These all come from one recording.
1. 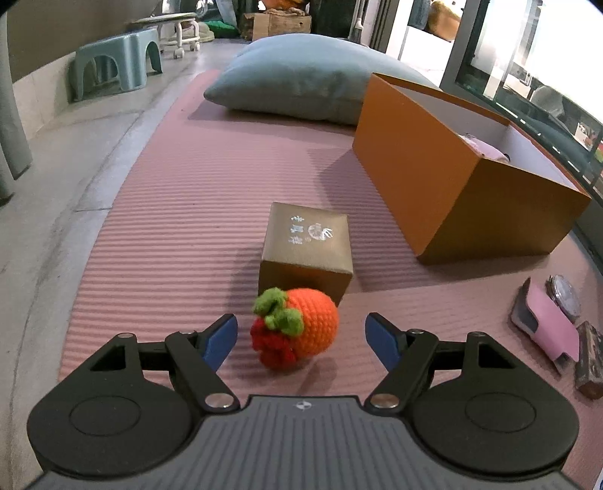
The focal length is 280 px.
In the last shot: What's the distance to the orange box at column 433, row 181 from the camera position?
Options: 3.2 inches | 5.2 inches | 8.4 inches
8.4 inches
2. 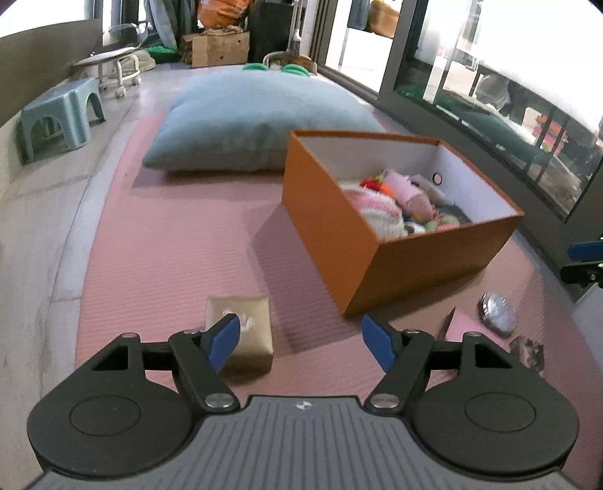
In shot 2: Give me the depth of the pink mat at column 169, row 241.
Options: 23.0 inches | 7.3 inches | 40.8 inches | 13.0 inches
13.0 inches
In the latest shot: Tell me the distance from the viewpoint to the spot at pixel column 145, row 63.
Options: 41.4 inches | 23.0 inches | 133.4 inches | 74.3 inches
41.4 inches
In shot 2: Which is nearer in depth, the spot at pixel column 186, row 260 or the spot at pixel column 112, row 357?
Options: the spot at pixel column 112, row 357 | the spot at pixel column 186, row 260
the spot at pixel column 112, row 357
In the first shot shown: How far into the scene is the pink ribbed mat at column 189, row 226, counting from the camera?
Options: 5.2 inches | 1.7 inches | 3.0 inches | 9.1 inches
9.1 inches
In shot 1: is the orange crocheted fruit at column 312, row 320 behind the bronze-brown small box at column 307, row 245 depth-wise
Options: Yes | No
No
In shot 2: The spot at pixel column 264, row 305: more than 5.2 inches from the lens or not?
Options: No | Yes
Yes
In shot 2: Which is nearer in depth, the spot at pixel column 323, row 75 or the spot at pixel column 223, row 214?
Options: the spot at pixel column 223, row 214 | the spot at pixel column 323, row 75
the spot at pixel column 223, row 214
